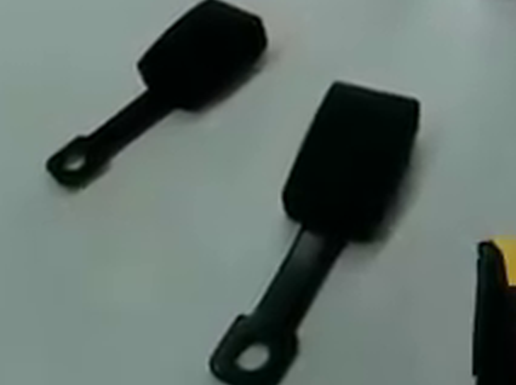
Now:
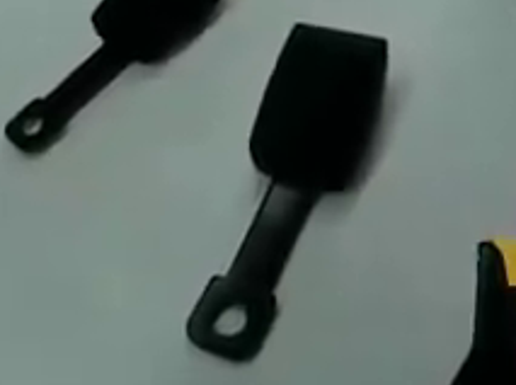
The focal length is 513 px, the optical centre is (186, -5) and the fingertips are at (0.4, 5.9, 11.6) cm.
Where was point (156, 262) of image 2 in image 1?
[185, 299]
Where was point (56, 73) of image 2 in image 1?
[101, 115]
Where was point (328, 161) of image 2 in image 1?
[356, 212]
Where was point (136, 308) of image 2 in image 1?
[162, 344]
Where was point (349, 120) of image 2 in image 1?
[378, 175]
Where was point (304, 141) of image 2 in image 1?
[334, 193]
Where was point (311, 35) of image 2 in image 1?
[347, 93]
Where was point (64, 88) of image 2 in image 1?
[107, 128]
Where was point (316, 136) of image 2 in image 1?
[346, 189]
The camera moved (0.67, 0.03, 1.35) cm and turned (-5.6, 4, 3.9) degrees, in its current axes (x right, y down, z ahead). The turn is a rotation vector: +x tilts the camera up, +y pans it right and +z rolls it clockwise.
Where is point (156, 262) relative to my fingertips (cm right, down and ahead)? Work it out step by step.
In image 1: (185, 299)
Lens distortion: too large to triangulate
Depth ≈ 19.9 cm
Right of the camera ≈ -1.3 cm
Down from the camera ≈ 11.5 cm
From the fingertips = (right, down, depth) − fingertips = (-1.3, 11.5, 19.9) − (0.4, 5.9, 11.6) = (-1.7, 5.6, 8.3) cm
If I closed now, would that point be between the fingertips? no
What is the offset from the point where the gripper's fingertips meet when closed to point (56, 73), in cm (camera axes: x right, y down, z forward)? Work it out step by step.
In image 1: (101, 115)
Lens distortion: too large to triangulate
Depth ≈ 30.5 cm
Right of the camera ≈ -7.9 cm
Down from the camera ≈ 4.8 cm
From the fingertips = (right, down, depth) − fingertips = (-7.9, 4.8, 30.5) − (0.4, 5.9, 11.6) = (-8.3, -1.1, 18.9) cm
If I closed now, would that point be between the fingertips? no
